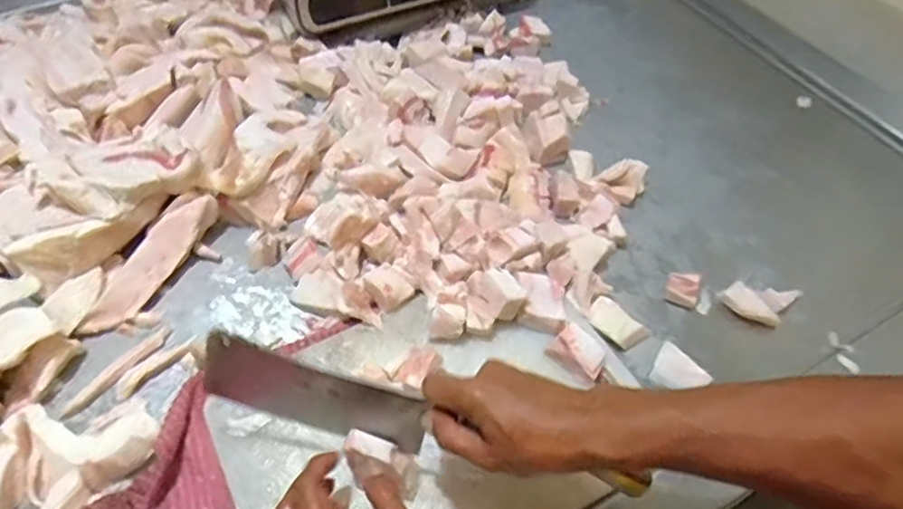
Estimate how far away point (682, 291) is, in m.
0.628
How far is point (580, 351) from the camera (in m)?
0.564
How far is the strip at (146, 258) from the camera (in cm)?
62.0
